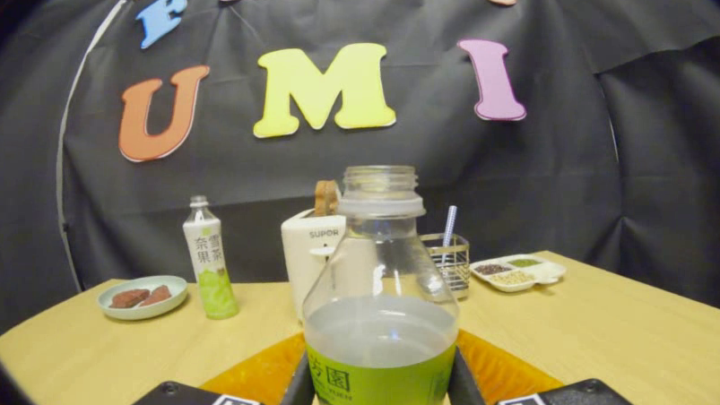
Is the surface at [568, 192] less than 60 in out from the lens?
Answer:
yep
What's the z-distance of the bottle seen at [379, 338] from the camera? Use a full sentence.
Answer:
Seen from the camera, the bottle seen at [379, 338] lies at a depth of 3.5 in.
I want to know how far the surface at [531, 31] is from the camera. Use a full sentence.
Answer:
From the lens, the surface at [531, 31] is about 25.7 in away.
Distance, the surface at [568, 192] to the bottle seen at [379, 338]? Use a full sentence.
Answer:
The straight-line distance between the surface at [568, 192] and the bottle seen at [379, 338] is 32.0 in.
